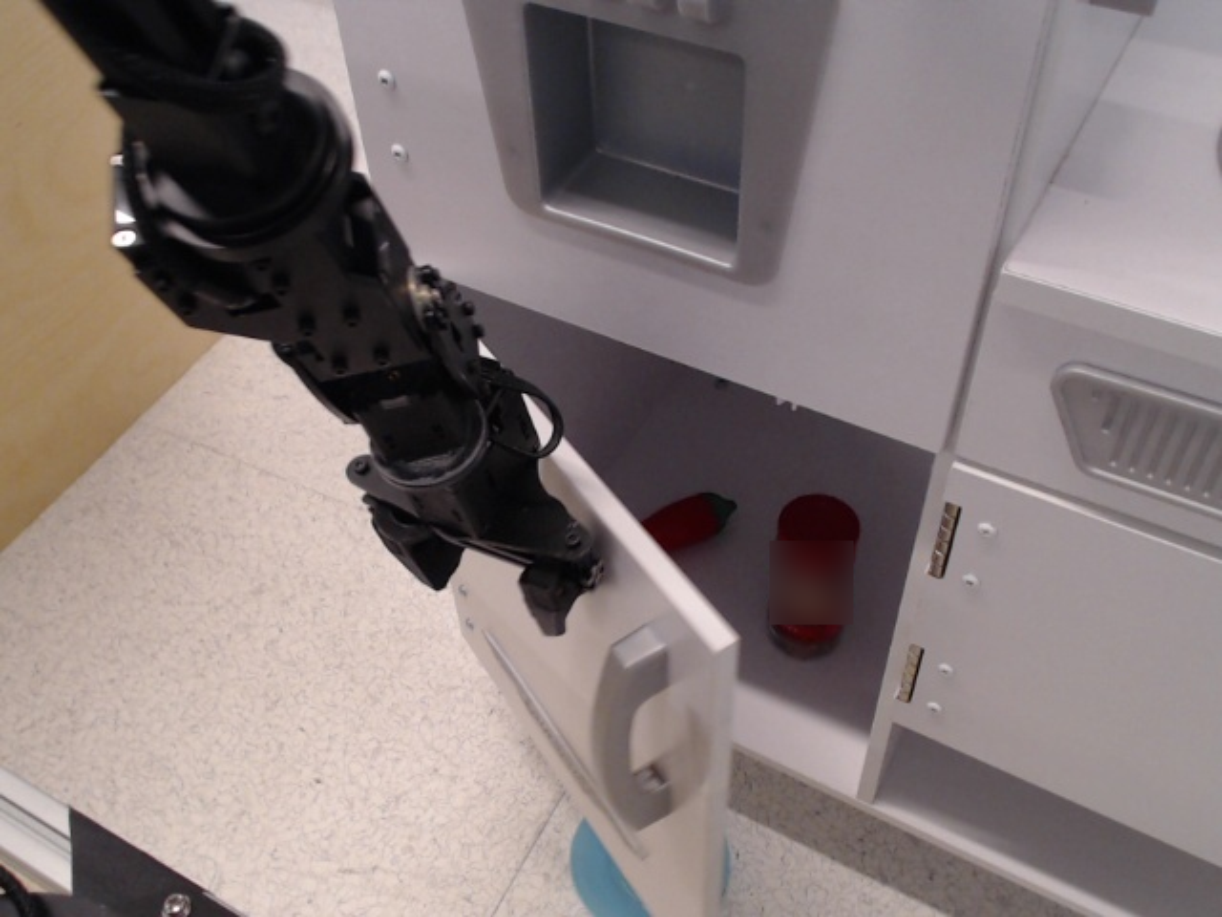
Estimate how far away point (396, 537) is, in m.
0.441
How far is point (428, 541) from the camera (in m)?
0.462
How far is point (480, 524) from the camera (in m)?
0.406
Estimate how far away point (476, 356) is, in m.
0.376
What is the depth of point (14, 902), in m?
0.255
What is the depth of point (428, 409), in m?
0.356
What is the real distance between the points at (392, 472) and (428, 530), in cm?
7.2
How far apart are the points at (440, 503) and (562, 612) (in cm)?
6.6
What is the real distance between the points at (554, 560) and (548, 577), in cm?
0.7
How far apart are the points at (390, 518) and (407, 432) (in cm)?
8.5
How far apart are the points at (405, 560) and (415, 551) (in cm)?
1.1
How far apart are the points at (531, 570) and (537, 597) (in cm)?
1.1
